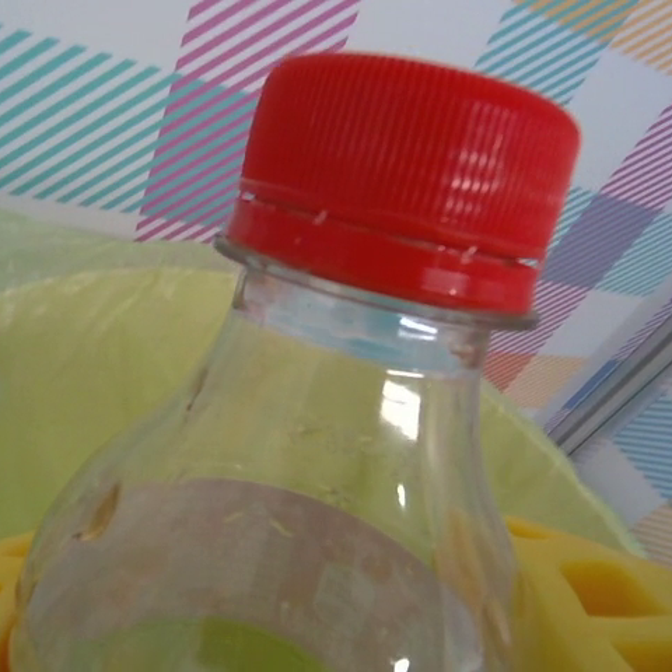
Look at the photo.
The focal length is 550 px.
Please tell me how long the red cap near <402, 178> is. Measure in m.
0.04 m.
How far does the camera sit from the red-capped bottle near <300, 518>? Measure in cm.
6 cm.
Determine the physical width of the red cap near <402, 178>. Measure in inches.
1 in.
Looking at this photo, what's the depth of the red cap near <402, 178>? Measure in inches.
2 in.
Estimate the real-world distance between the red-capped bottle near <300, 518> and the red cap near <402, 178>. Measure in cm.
4 cm.
